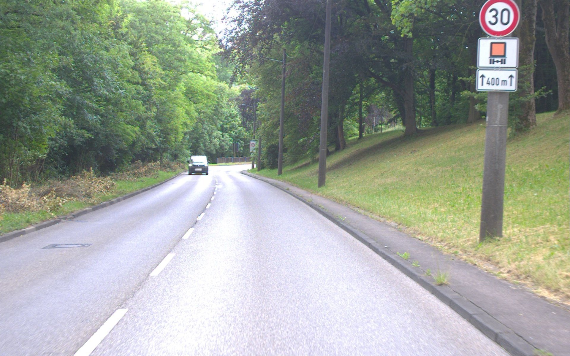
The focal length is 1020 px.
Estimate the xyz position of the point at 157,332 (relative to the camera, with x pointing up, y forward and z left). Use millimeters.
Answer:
(-1381, 8957, 1108)

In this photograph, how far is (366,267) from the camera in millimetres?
14336

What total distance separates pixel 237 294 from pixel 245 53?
50.9 metres

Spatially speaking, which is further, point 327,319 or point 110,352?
point 327,319

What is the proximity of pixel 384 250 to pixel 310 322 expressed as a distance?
6.92m

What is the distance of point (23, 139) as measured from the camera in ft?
110

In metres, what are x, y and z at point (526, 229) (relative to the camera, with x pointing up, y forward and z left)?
(-0.87, 16.27, -3.89)

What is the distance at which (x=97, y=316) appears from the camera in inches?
391

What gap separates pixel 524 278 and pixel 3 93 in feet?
65.6

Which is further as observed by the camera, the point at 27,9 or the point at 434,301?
the point at 27,9

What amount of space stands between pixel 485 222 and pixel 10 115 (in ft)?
59.6

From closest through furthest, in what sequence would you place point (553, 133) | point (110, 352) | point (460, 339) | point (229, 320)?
point (110, 352) < point (460, 339) < point (229, 320) < point (553, 133)

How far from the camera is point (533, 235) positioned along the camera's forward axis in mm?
15219

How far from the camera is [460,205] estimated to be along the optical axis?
22211 mm

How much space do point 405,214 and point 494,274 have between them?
35.3ft

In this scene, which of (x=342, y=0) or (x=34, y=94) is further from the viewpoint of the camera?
(x=342, y=0)

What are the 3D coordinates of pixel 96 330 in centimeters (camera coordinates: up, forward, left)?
(-138, 902, 165)

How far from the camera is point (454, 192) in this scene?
2675 cm

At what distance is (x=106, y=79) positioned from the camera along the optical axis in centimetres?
4509

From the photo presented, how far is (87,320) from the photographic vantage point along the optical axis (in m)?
9.54

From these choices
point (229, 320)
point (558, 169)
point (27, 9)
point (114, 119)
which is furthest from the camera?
point (114, 119)

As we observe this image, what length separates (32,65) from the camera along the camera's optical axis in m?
34.4

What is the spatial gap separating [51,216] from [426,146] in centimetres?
3251
